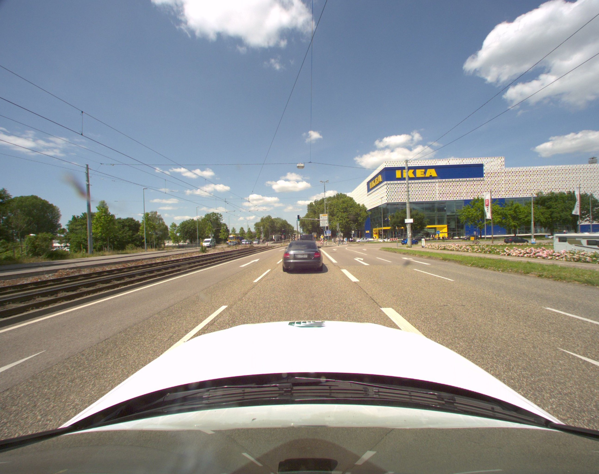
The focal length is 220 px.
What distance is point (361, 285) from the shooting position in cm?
696

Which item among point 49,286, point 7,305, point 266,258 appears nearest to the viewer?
point 7,305

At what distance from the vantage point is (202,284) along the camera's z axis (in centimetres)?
767

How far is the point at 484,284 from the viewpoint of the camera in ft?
23.0

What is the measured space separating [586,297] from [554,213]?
9951 cm

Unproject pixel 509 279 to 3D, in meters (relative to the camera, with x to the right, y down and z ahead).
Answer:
(7.15, 1.49, 7.80)

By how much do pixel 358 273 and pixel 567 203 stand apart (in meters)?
105

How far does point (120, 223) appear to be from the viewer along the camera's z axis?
2910 inches

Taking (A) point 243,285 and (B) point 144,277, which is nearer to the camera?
(A) point 243,285

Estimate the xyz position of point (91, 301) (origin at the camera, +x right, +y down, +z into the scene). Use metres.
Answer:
(-5.33, 1.63, 5.63)

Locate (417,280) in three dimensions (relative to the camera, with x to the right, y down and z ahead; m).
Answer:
(3.92, 1.51, 7.69)

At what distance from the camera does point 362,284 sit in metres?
7.09

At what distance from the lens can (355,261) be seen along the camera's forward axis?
1398 centimetres

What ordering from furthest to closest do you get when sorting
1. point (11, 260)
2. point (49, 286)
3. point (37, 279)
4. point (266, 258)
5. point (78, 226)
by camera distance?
point (78, 226)
point (11, 260)
point (266, 258)
point (37, 279)
point (49, 286)

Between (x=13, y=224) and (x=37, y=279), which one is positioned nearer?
(x=37, y=279)

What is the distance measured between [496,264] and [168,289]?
44.0 ft

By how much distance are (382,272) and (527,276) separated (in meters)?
5.05

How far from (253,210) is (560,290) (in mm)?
28215

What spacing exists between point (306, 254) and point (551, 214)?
4055 inches

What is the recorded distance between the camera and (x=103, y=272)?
12.7 meters

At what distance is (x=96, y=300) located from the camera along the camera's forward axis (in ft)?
18.5

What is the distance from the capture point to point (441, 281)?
7513 millimetres
